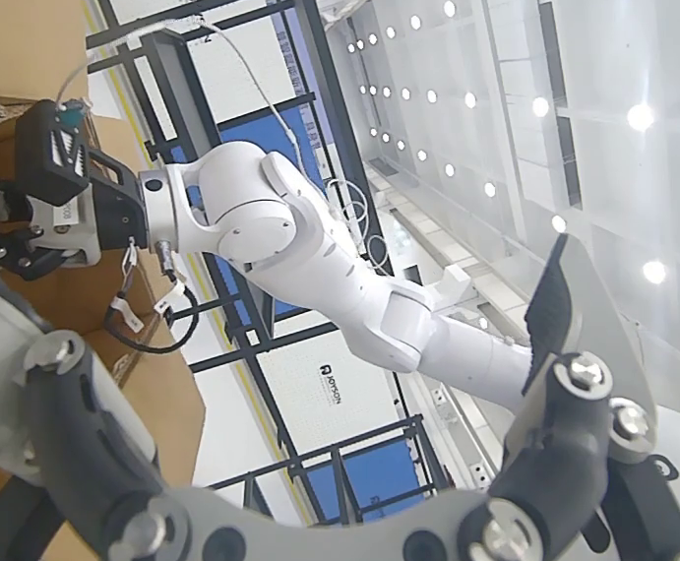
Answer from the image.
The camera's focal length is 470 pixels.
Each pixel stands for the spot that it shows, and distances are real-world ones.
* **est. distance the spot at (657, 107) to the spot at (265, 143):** 3.9 metres
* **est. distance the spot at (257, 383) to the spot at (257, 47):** 2.3 metres
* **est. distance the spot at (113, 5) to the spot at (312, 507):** 3.6 metres
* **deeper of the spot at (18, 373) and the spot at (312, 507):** The spot at (312, 507)
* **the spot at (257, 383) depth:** 3.6 metres
